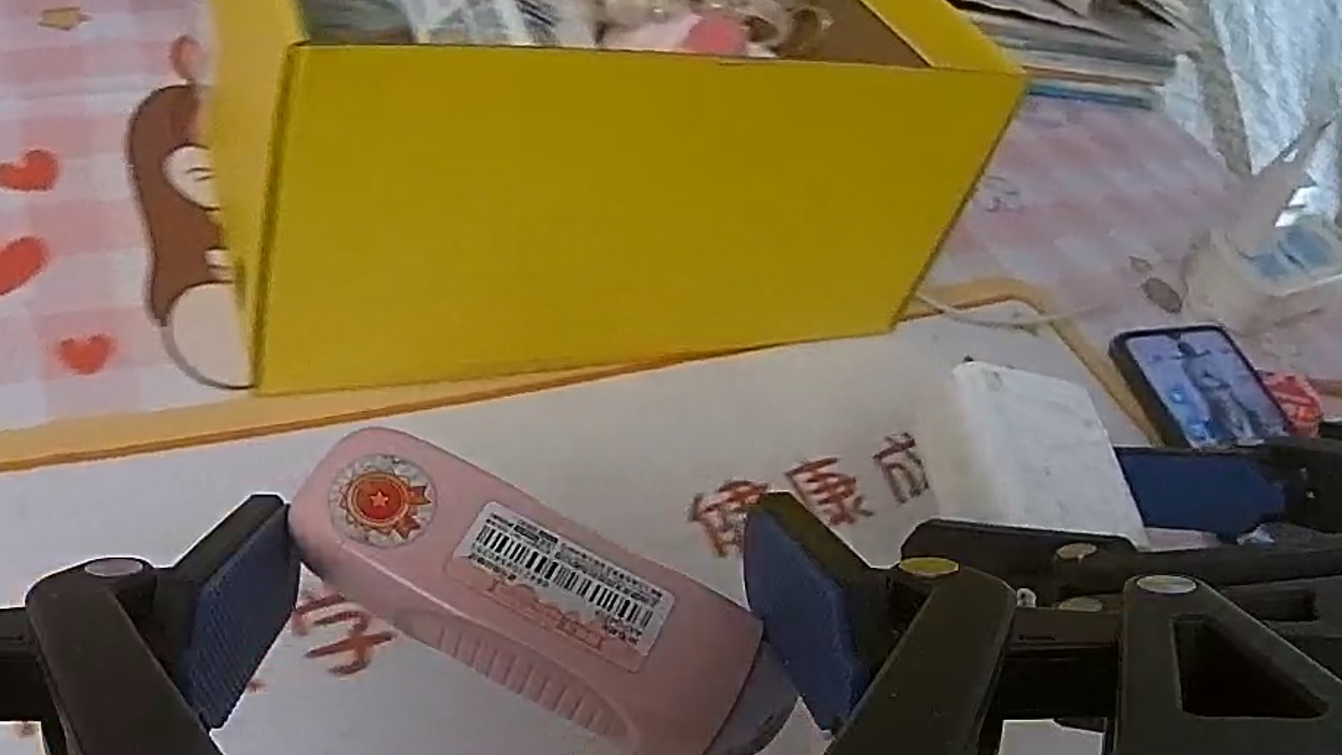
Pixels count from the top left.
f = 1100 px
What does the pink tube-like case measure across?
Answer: 23 millimetres, roughly.
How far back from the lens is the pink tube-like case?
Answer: Its depth is about 134 millimetres.
